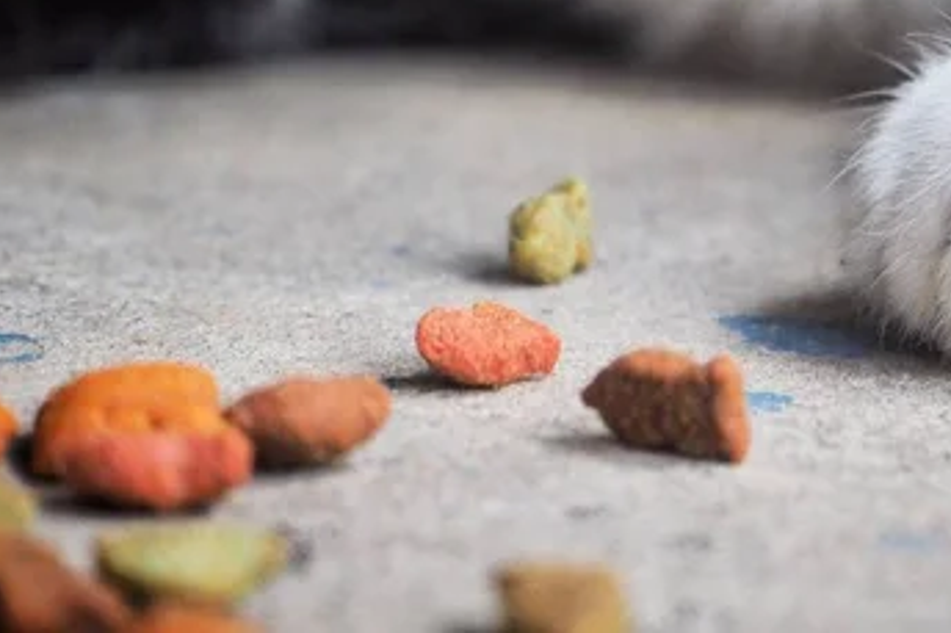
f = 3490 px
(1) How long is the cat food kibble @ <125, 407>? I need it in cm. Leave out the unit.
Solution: 1
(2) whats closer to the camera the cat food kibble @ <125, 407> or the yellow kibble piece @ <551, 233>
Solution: cat food kibble
